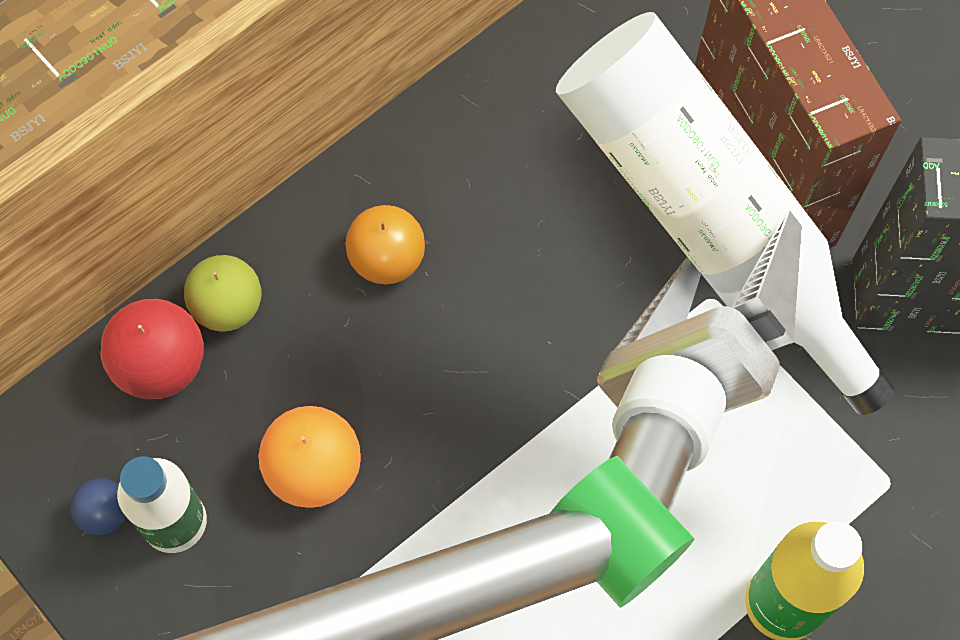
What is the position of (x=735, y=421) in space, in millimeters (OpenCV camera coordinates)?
(202, 80, 1160)

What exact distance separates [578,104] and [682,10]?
46.8cm

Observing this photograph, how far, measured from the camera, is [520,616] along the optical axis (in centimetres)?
110.1

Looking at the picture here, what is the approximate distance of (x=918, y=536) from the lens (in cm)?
112.6

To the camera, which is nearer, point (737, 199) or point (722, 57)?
point (737, 199)

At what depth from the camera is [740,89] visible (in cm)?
112.9

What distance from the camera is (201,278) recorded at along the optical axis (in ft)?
3.768

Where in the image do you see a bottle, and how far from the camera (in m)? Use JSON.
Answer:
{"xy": [710, 186], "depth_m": 0.889}

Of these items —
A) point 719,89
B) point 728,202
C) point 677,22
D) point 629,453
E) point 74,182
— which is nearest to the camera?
point 629,453

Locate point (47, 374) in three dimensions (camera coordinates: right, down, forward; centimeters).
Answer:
(-34.7, 4.4, 117.6)

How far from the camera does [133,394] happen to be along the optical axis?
1132 mm

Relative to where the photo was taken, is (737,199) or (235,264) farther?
(235,264)

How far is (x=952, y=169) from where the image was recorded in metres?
1.019

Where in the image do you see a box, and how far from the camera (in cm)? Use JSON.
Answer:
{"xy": [800, 100], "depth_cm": 103.7}

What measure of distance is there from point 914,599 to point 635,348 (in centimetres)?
40.3

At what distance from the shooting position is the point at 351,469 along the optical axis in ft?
3.594

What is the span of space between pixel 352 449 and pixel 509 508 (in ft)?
0.436

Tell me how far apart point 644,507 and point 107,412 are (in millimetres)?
570

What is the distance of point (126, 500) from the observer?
1.037 m
